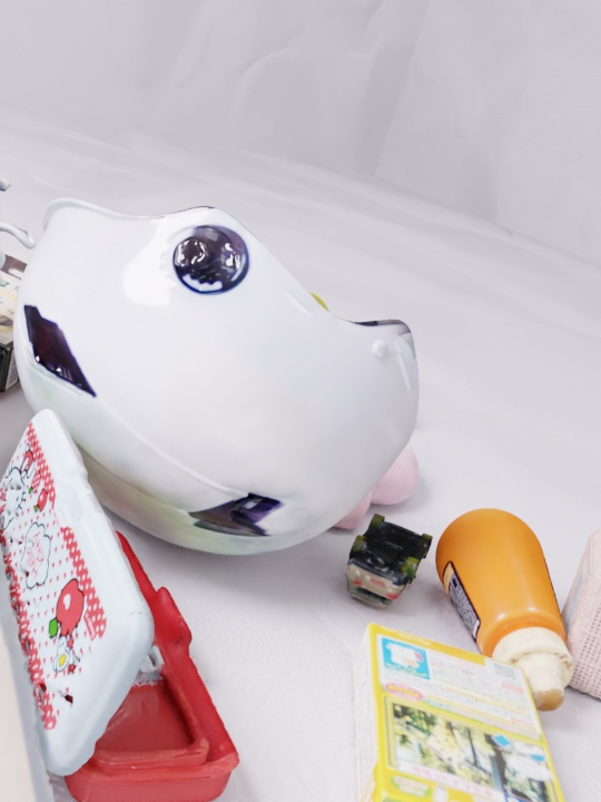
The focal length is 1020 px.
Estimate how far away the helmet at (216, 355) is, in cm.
61.1
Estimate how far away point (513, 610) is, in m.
0.572
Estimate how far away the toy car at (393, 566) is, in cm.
65.4
